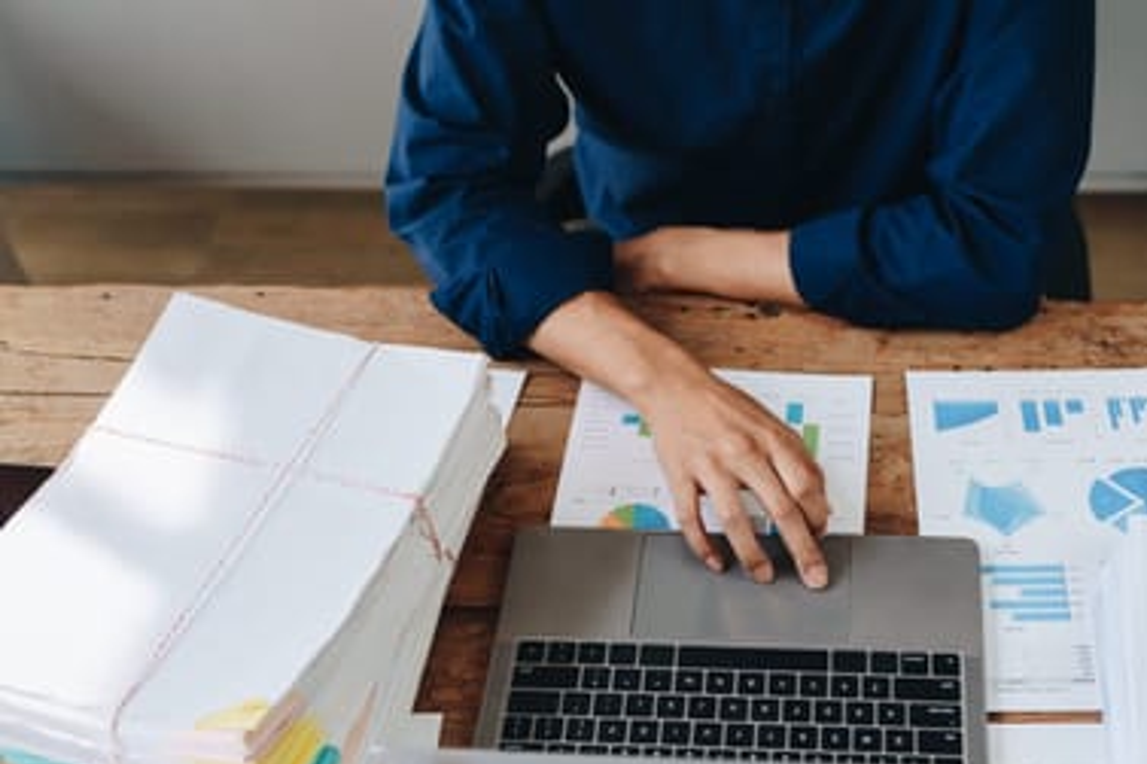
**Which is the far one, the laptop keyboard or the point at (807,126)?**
the point at (807,126)

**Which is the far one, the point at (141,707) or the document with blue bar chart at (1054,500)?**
the document with blue bar chart at (1054,500)

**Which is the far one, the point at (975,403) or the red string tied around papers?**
the point at (975,403)

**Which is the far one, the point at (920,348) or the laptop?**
the point at (920,348)

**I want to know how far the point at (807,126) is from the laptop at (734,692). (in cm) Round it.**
52 cm

